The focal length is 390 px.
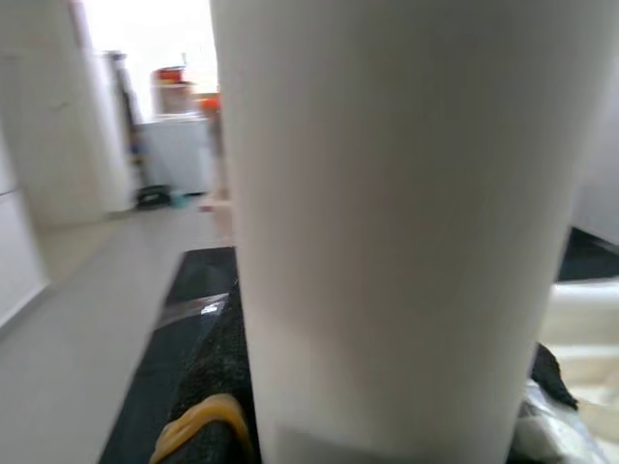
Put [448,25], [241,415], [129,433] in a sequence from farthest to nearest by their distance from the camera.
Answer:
[129,433]
[241,415]
[448,25]

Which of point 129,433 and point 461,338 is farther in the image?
point 129,433

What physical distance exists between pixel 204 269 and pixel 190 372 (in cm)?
70.5

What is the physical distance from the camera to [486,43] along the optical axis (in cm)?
4.0

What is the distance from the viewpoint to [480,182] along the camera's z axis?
0.149ft

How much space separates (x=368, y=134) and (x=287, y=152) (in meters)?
0.01

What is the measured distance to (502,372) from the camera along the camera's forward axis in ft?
0.19

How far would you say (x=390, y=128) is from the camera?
0.04m

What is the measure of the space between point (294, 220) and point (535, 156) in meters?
0.03

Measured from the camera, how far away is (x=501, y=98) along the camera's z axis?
4.2 centimetres

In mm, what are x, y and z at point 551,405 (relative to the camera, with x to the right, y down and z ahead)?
(40, 29, 65)

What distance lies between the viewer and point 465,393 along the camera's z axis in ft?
0.19

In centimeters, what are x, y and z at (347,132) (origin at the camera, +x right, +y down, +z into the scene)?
(0.4, -1.1, 4.4)

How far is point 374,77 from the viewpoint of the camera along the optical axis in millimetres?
42

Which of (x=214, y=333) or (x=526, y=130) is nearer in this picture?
(x=526, y=130)

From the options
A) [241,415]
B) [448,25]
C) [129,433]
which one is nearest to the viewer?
[448,25]

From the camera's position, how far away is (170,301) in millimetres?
638

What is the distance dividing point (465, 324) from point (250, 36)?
0.05m

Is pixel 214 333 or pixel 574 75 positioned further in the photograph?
pixel 214 333

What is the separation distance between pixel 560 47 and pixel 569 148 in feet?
0.04

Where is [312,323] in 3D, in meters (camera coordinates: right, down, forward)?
(0.000, 0.013, 0.055)

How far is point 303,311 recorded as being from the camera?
5.4 centimetres
